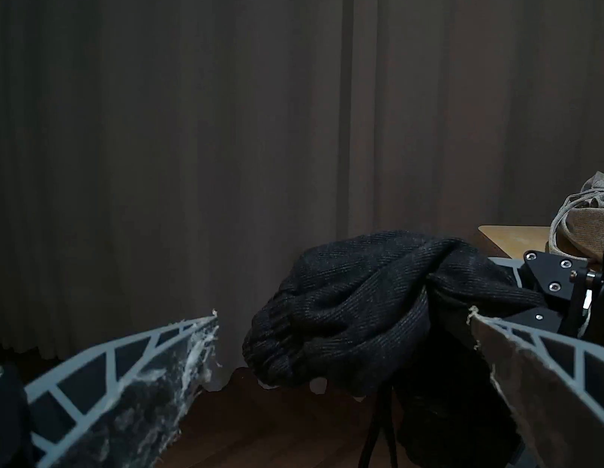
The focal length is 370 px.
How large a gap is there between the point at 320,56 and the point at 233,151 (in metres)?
0.359

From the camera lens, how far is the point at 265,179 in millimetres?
1068

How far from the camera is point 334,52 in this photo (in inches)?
36.78

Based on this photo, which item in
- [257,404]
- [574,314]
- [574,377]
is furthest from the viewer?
[257,404]

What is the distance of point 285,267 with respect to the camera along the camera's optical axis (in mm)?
1144

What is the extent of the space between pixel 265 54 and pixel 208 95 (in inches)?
7.73

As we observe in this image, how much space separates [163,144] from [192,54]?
26.5 centimetres

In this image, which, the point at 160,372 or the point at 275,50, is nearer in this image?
the point at 160,372

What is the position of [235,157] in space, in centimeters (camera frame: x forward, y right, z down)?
(106.5, -19.5, -21.8)

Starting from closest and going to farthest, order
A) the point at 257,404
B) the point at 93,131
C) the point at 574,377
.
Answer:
1. the point at 574,377
2. the point at 93,131
3. the point at 257,404

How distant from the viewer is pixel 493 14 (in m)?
0.881

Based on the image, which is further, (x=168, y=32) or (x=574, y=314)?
(x=168, y=32)

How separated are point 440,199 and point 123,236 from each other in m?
0.984

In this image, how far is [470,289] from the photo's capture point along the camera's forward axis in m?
0.156

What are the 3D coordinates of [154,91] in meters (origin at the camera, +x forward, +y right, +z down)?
(1.025, -0.422, -0.397)

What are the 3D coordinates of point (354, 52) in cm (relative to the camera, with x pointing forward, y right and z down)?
(91.7, 13.0, -47.7)

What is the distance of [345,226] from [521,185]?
0.559 metres

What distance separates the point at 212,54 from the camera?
39.06 inches

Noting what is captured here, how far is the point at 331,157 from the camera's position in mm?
1017

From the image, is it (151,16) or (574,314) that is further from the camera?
(151,16)

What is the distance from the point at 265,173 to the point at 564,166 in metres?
0.914

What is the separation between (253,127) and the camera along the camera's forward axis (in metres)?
1.030

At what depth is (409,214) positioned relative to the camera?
41.47 inches
